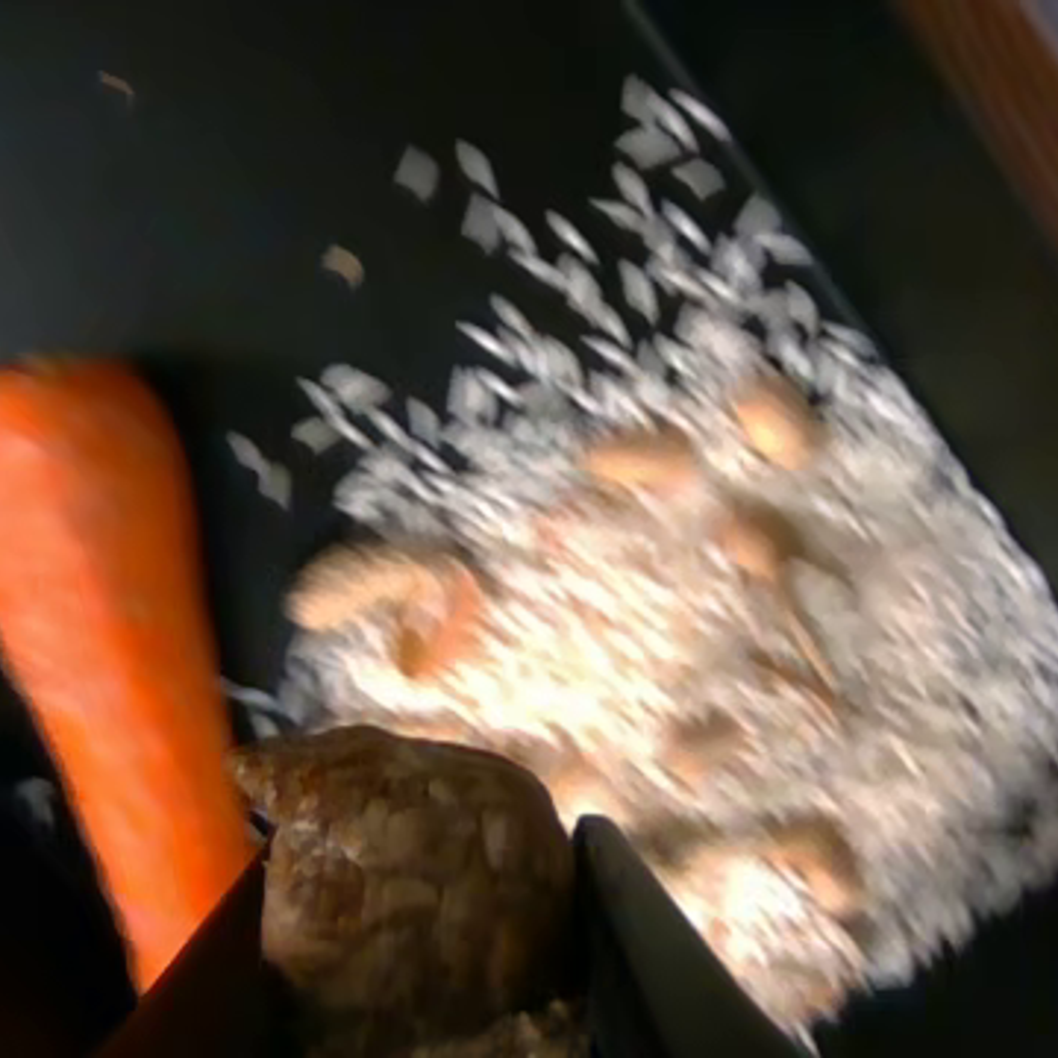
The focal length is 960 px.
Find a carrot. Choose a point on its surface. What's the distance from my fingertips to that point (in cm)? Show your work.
Where the fingertips would meet: at (448, 868), depth ≈ 9.5 cm
Carrot: at (60, 468), depth ≈ 12.5 cm
Ahead = object depth − fingertip depth = 12.5 − 9.5 = 3.0 cm
Right of the fingertips ≈ -5.1 cm
Down from the fingertips ≈ -4.2 cm
Total distance = √(ahead² + right² + down²) = √(3.0² + (-5.1)² + (-4.2)²) = 7.3 cm
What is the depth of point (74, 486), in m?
0.125
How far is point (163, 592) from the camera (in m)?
0.136
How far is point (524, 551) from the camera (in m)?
0.155
